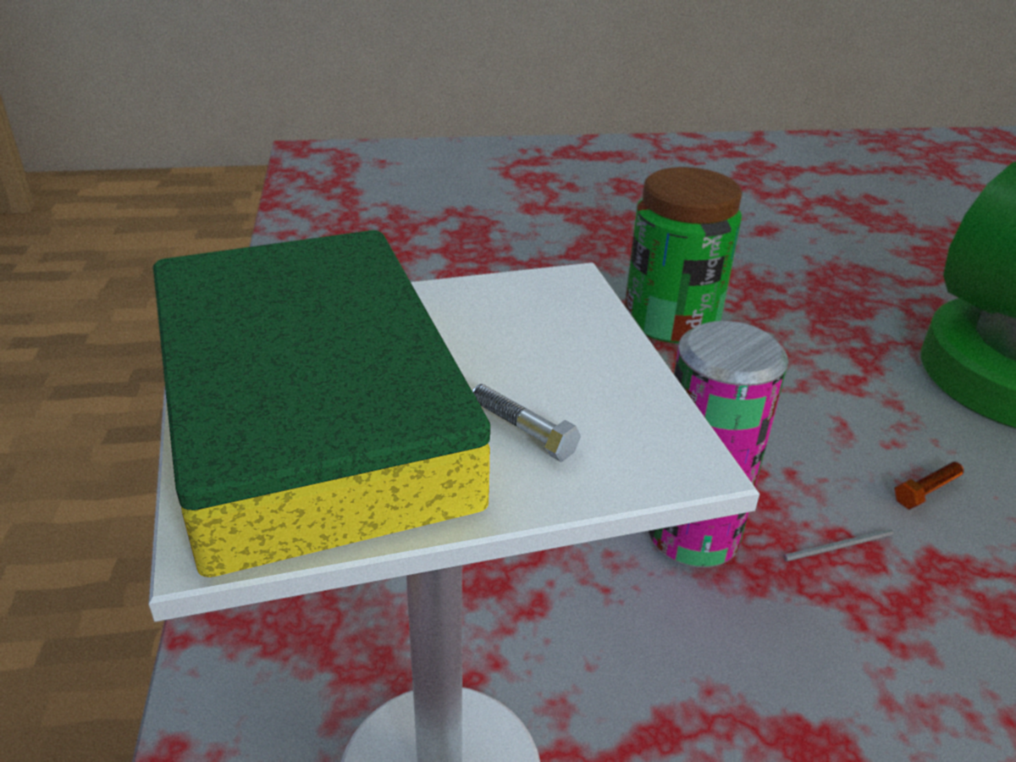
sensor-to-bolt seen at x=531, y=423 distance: 0.235 m
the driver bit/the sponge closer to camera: the sponge
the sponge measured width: 0.069 m
